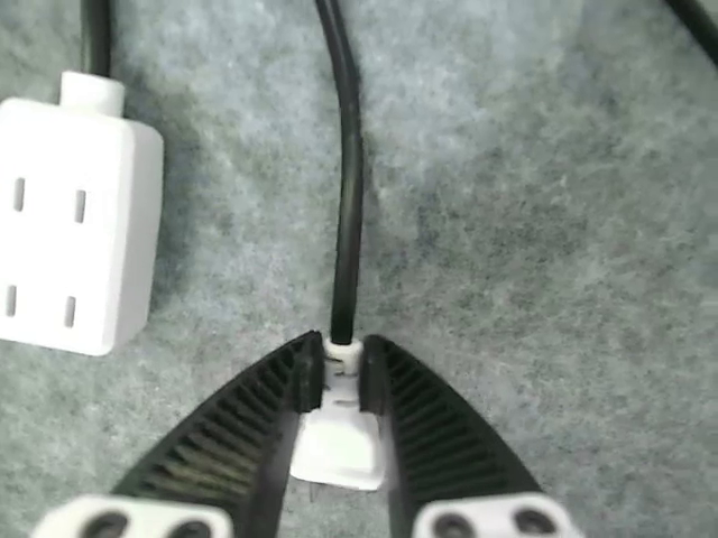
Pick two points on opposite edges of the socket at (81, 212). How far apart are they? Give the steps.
Real size ≈ 5.4 cm
Edges: (81, 107), (81, 353)
Size in pixels = 353 - 107 = 246 px
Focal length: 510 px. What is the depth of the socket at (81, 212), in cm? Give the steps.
Depth = focal length * real size / size in pixels = 510 * 5.4 / 246 = 11.2 cm
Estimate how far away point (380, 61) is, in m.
0.11
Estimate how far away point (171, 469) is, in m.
0.08
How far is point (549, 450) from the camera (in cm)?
14.3
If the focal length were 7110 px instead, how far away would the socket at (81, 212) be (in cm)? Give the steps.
Depth = focal length * real size / size in pixels = 7110 * 5.4 / 246 = 156.1 cm
